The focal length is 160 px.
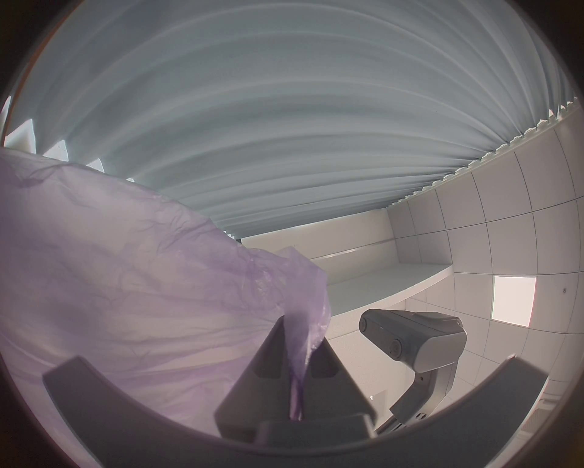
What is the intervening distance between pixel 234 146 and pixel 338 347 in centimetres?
315.8

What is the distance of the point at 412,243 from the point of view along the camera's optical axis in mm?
2159

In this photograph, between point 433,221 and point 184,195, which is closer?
point 184,195

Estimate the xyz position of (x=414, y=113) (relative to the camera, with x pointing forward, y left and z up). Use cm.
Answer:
(46.3, -53.3, 52.3)

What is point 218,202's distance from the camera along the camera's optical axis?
1028 millimetres

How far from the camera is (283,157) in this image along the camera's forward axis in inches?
27.43

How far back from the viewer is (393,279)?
1.869 m

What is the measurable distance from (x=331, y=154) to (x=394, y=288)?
163.5 centimetres

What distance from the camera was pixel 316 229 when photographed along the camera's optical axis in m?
2.587

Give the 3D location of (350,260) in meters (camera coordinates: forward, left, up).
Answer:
(2.596, -1.006, -0.437)

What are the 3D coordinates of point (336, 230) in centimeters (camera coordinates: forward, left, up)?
(259.8, -75.1, 6.2)

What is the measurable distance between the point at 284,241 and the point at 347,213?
3.621 ft

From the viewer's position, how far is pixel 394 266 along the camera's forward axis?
8.161 feet

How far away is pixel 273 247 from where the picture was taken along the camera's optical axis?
8.169 feet

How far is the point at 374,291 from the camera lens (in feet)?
5.576

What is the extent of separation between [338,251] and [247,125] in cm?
242.2

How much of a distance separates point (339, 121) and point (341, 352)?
128.94 inches

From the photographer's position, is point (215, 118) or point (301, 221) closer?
point (215, 118)

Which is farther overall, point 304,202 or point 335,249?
point 335,249

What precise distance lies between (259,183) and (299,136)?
0.406 m

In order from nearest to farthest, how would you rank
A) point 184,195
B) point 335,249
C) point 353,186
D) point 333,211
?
point 184,195
point 353,186
point 333,211
point 335,249

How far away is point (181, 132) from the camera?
0.409 m

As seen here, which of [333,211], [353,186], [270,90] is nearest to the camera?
[270,90]
